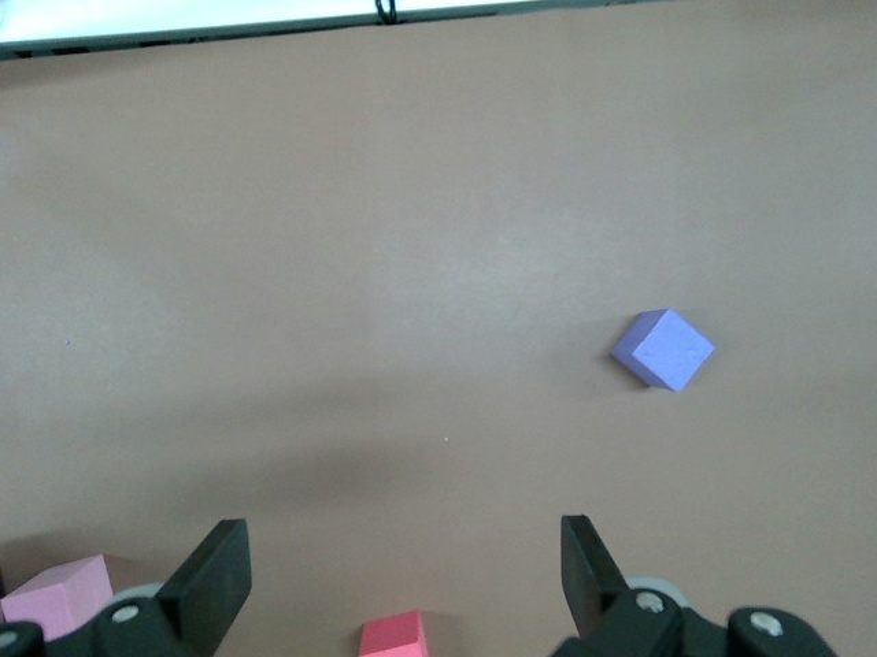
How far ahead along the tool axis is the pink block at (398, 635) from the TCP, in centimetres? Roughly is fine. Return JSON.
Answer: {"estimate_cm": 34}
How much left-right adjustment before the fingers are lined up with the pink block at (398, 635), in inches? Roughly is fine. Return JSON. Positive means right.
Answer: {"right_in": -1}
